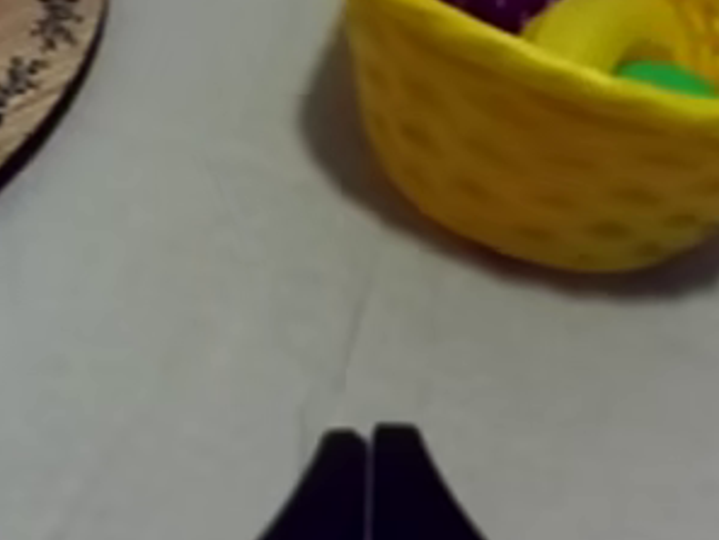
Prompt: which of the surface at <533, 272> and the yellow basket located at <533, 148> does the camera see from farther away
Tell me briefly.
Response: That's the surface at <533, 272>.

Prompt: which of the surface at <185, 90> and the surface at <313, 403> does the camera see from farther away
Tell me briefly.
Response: That's the surface at <185, 90>.

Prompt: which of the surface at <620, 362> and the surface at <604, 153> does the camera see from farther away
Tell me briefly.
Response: That's the surface at <620, 362>.

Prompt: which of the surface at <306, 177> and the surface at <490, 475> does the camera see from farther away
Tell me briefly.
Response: That's the surface at <306, 177>.

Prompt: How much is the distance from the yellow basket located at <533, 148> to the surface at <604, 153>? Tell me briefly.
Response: They're about 21 mm apart.

